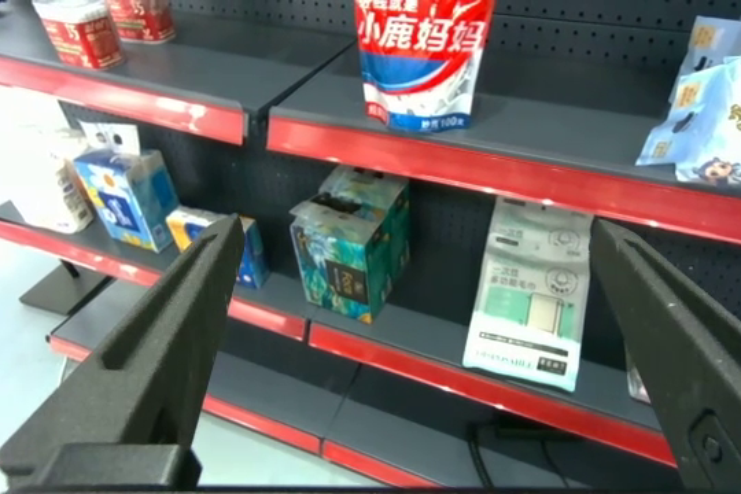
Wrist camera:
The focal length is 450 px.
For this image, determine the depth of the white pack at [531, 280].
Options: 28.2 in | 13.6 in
28.2 in
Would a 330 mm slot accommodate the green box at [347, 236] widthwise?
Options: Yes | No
Yes
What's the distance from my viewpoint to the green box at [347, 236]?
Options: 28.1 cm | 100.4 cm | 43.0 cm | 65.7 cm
65.7 cm
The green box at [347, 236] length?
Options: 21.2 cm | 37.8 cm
21.2 cm
